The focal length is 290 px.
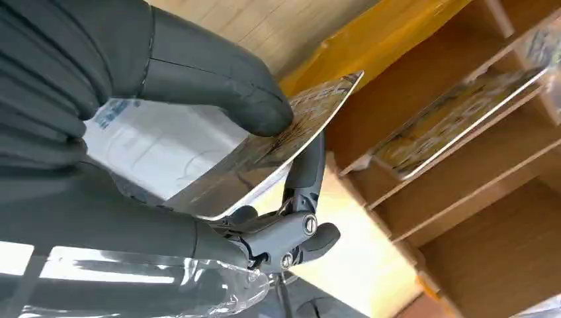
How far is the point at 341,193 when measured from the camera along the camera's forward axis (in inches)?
11.25

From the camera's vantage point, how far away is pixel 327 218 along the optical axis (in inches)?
12.01

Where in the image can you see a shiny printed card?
(264, 155)

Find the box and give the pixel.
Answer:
(476, 212)

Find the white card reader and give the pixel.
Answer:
(149,148)
